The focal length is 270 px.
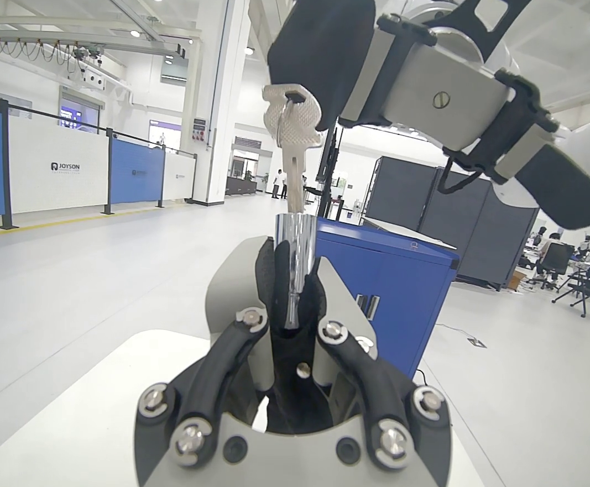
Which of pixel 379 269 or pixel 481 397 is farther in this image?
pixel 481 397

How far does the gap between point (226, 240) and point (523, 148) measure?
3663 millimetres

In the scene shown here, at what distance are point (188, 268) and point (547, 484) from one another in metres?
2.676

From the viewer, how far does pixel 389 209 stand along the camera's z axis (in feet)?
13.227

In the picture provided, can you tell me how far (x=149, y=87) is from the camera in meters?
5.918

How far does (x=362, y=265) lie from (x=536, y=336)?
2.844 m

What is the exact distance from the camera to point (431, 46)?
13.4cm

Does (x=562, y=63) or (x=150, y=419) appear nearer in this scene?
(x=150, y=419)

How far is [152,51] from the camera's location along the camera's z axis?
5.169 m

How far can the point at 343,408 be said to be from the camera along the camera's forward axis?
0.078m

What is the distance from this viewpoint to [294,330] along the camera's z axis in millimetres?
107

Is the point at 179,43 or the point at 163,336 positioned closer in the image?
the point at 163,336

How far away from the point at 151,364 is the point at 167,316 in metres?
1.319

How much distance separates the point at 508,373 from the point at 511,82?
2430 millimetres

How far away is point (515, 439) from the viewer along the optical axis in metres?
1.186

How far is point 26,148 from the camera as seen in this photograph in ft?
8.140

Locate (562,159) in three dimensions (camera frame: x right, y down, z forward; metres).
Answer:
(0.116, -0.037, 0.110)

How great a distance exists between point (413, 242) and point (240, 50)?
6.004 metres

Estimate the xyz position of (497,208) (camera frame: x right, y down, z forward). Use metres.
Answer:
(3.044, -0.539, 3.920)

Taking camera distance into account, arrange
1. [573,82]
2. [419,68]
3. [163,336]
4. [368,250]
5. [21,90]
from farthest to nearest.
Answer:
[573,82], [21,90], [368,250], [163,336], [419,68]

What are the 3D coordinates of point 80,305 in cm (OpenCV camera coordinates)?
(-128.9, 37.0, 151.0)

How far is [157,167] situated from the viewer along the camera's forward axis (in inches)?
184.02

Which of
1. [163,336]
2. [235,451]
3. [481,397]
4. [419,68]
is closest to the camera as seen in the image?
[235,451]
